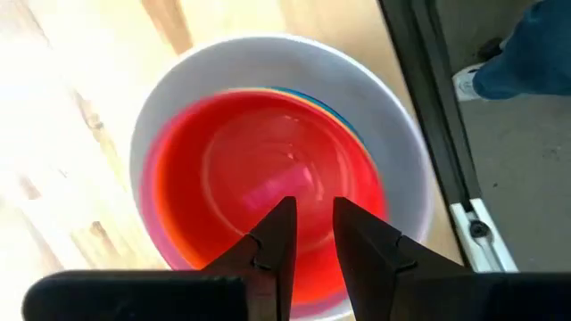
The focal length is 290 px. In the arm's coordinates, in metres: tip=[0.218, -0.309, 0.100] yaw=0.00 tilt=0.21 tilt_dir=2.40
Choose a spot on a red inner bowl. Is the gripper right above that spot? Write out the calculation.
Red inner bowl: pixel (256, 148)
Where the gripper would land: (322, 174)
Gap right in the picture ≈ -0.039 m
Gap up in the picture ≈ 0.015 m
Picture right, in the arm's axes = (cos(yaw), sin(yaw)) = (cos(0.00), sin(0.00)) = (1.000, 0.000)
Picture up, in the arm's axes = (-sin(yaw), cos(yaw)) = (0.000, 1.000)
Move = gap right · picture right + gap up · picture up = -0.039 · (1.000, 0.000) + 0.015 · (0.000, 1.000) = (-0.039, 0.015) m
Goal = tip + move = (0.218, -0.309) + (-0.039, 0.015) = (0.179, -0.294) m
Length of the move = √((-0.039)² + 0.015²) = 0.042 m
Lined up (within 0.02 m)? 0.042 ≥ 0.02, so no
